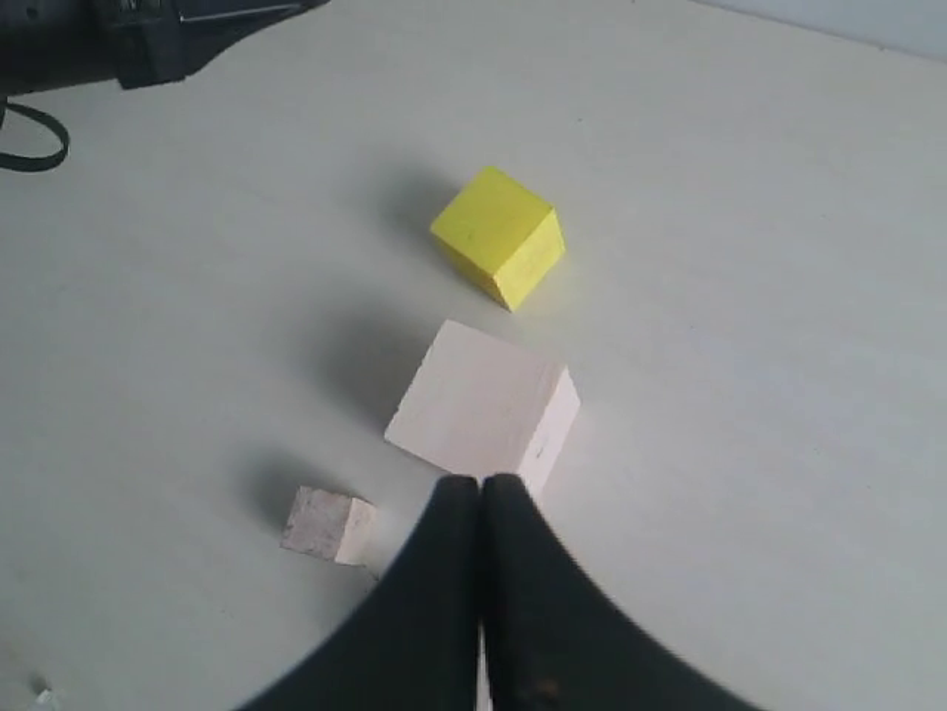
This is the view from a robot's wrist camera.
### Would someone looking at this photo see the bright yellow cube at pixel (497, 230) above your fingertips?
Yes

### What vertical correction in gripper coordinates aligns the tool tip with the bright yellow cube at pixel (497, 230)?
1.3 inches down

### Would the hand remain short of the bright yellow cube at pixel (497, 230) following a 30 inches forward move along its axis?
No

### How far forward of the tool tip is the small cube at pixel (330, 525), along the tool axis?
Approximately 11.0 inches

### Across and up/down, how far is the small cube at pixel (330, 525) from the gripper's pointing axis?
3.3 inches left / 7.8 inches down

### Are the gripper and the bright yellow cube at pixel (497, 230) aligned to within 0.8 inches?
No

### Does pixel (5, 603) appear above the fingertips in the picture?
No

